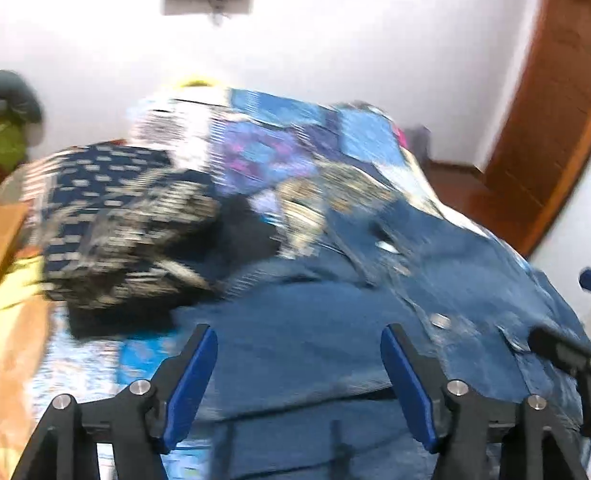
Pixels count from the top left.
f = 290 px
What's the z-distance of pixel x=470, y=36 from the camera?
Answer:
The camera sees pixel x=470, y=36 at a depth of 1248 mm.
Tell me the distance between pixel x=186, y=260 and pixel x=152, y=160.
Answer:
Measured in 3D, the distance from pixel x=186, y=260 to pixel x=152, y=160 is 175 mm.
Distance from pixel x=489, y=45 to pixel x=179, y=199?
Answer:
Pixel x=179, y=199 and pixel x=489, y=45 are 2141 mm apart.
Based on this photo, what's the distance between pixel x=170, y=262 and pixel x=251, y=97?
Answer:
The straight-line distance between pixel x=170, y=262 and pixel x=251, y=97 is 605 mm.
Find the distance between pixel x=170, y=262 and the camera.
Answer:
In camera coordinates, pixel x=170, y=262 has a depth of 263 mm.
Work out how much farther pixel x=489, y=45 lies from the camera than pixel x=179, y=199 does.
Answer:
Relative to the camera, pixel x=489, y=45 is deeper than pixel x=179, y=199 by 1031 mm.
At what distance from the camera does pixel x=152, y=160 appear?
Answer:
Pixel x=152, y=160 appears at a camera distance of 355 mm.
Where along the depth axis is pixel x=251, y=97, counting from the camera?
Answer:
Pixel x=251, y=97 appears at a camera distance of 715 mm.
